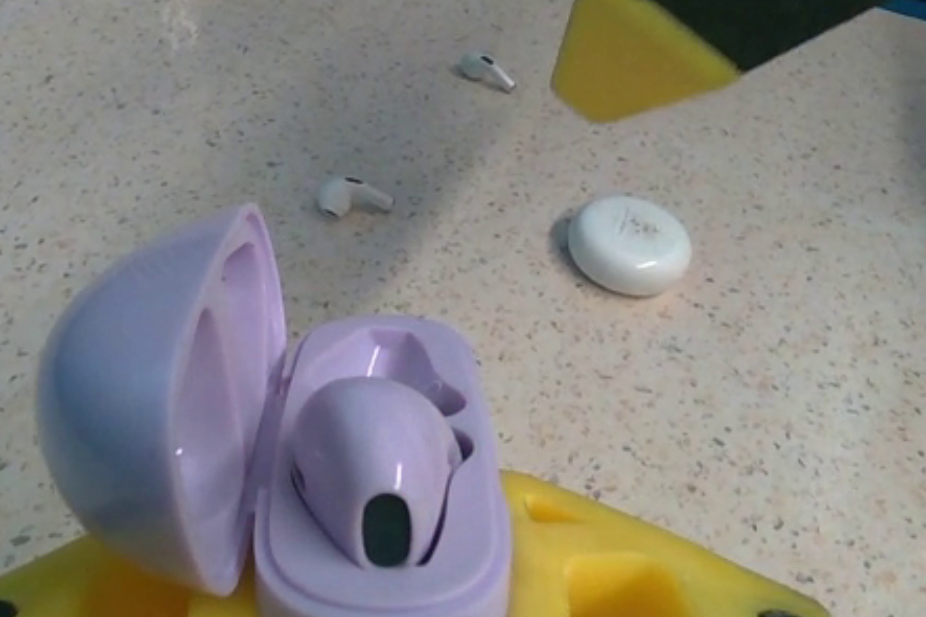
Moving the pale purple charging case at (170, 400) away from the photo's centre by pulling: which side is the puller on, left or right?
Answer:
left
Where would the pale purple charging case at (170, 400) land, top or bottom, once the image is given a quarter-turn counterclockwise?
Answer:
bottom
